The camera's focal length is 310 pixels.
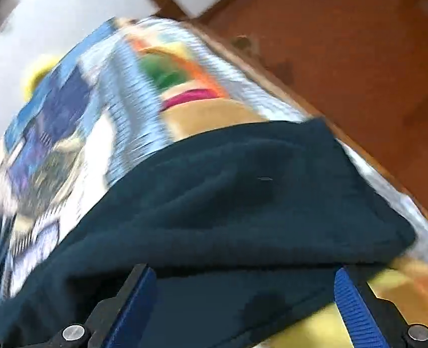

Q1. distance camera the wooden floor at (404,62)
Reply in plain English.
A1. Measured from the camera, the wooden floor at (404,62) is 80.5 cm away.

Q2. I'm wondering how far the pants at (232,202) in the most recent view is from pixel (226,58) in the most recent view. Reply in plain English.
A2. The pants at (232,202) in the most recent view lies at a distance from pixel (226,58) in the most recent view of about 49.1 cm.

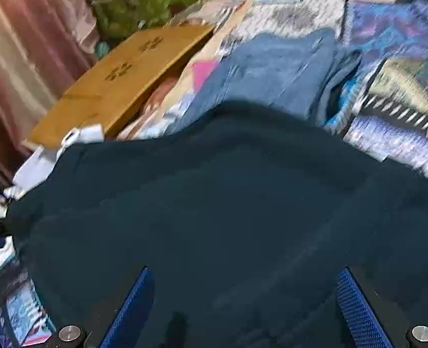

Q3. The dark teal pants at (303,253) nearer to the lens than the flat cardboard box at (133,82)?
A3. Yes

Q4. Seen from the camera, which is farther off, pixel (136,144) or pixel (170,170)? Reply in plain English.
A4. Given pixel (136,144) and pixel (170,170), the farther one from the lens is pixel (136,144).

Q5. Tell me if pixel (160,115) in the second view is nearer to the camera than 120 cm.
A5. Yes

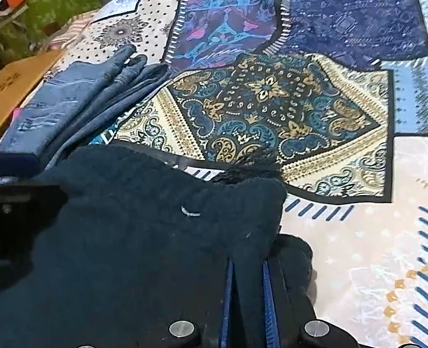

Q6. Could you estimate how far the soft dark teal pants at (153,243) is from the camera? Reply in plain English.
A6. Measured from the camera, the soft dark teal pants at (153,243) are 12.6 cm away.

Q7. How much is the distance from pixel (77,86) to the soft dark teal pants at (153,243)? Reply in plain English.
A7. Going straight from pixel (77,86) to the soft dark teal pants at (153,243) covers 34.2 cm.

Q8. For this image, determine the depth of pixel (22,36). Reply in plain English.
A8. In this image, the depth of pixel (22,36) is roughly 127.4 cm.

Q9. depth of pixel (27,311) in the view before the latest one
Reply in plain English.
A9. The image puts pixel (27,311) in the view before the latest one at a depth of 18.9 cm.

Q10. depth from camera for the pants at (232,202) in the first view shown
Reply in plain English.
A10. The z-distance from the camera to the pants at (232,202) in the first view shown is 19.4 cm.

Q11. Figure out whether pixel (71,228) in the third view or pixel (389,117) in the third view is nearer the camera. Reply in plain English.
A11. From the camera's viewpoint, the closer of pixel (389,117) in the third view and pixel (71,228) in the third view is pixel (71,228) in the third view.

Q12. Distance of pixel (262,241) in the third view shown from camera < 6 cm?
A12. No

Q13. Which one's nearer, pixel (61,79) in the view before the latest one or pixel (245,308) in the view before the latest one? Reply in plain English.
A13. Between pixel (61,79) in the view before the latest one and pixel (245,308) in the view before the latest one, the one more in the foreground is pixel (245,308) in the view before the latest one.

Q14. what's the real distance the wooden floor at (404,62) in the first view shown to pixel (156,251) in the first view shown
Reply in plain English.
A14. Going straight from the wooden floor at (404,62) in the first view shown to pixel (156,251) in the first view shown covers 97.5 cm.

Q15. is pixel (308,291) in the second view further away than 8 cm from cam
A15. Yes

